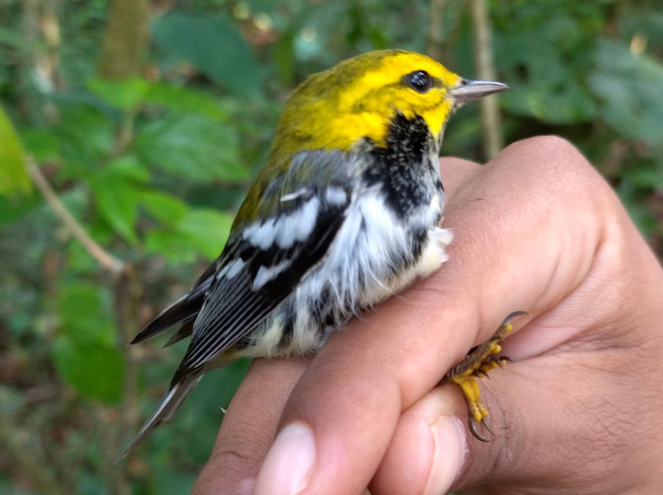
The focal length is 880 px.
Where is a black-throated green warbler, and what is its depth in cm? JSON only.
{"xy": [327, 219], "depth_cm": 17.2}
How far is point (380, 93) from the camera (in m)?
0.186
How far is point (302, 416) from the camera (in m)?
0.157
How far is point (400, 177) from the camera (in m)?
0.177
